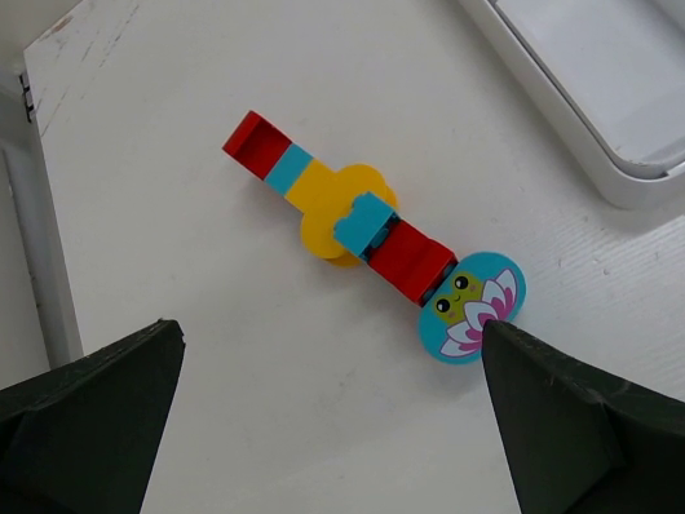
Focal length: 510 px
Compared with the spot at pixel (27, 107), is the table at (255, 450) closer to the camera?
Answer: Yes
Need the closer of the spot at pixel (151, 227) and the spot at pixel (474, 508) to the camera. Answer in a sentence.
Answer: Of the spot at pixel (151, 227) and the spot at pixel (474, 508), the camera is closer to the spot at pixel (474, 508).
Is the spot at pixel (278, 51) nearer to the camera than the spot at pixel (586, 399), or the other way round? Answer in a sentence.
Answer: For the spot at pixel (586, 399) versus the spot at pixel (278, 51), closer to the camera is the spot at pixel (586, 399).
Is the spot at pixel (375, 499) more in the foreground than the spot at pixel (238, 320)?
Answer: Yes
